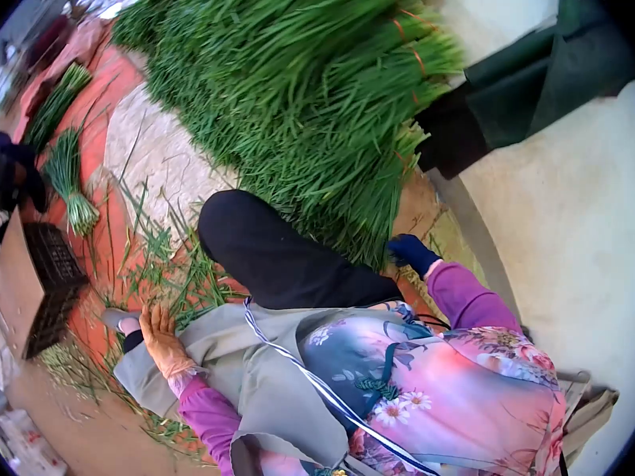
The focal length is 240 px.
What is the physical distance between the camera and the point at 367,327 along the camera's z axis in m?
0.267

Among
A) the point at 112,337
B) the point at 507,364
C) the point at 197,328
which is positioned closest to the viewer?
the point at 507,364

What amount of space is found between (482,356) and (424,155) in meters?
0.768

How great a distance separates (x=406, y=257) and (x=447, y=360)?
14.57 inches

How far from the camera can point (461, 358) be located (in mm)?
168

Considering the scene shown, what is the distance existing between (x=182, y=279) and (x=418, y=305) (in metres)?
0.824

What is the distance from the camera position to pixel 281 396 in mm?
228

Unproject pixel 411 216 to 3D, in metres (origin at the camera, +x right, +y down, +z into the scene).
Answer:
(0.351, -0.079, 0.867)

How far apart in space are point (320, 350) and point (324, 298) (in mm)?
98

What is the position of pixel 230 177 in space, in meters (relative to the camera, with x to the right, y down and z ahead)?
(-0.276, -0.193, 0.726)

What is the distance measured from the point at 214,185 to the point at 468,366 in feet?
2.557

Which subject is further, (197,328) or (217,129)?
(217,129)

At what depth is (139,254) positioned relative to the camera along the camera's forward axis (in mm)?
662

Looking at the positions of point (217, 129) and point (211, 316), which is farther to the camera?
point (217, 129)

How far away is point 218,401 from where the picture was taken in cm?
32.3

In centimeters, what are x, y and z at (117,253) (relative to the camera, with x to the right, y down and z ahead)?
(-69.5, 5.3, 63.5)

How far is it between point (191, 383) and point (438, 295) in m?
0.481

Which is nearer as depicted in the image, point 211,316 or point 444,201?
point 211,316

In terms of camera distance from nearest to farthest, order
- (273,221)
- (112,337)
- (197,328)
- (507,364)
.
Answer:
(507,364), (273,221), (197,328), (112,337)

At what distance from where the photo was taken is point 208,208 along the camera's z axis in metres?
0.347

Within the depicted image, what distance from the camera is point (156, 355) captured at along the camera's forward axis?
1.068 ft

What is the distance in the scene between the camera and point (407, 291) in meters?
0.826

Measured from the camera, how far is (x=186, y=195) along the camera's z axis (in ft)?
2.297
